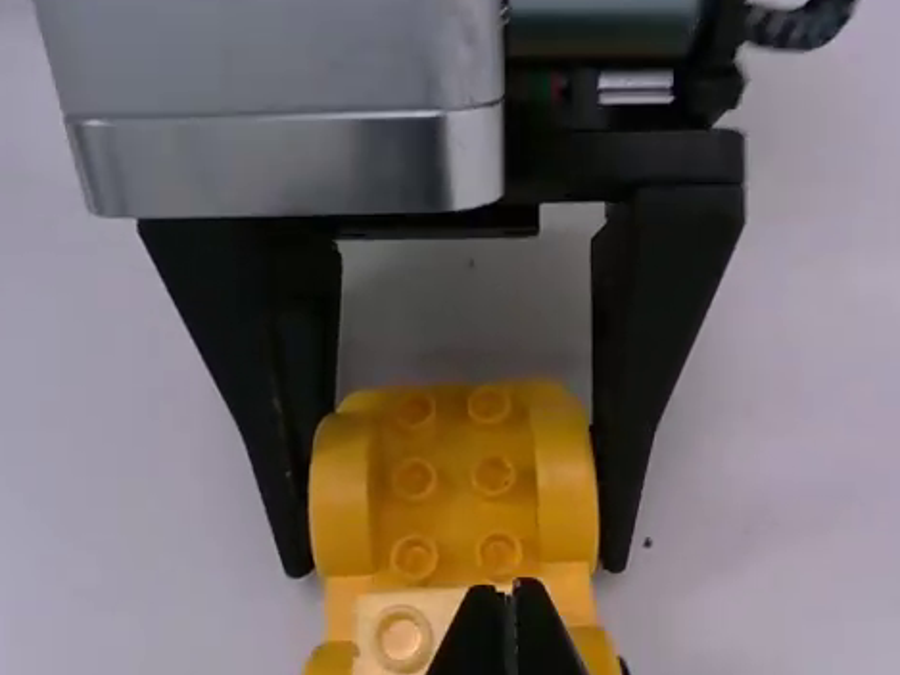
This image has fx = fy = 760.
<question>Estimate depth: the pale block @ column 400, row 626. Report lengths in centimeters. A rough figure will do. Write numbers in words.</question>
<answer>fourteen centimetres</answer>
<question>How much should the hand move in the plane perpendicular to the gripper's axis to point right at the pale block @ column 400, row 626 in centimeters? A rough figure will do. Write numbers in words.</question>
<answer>left two centimetres and down three centimetres</answer>
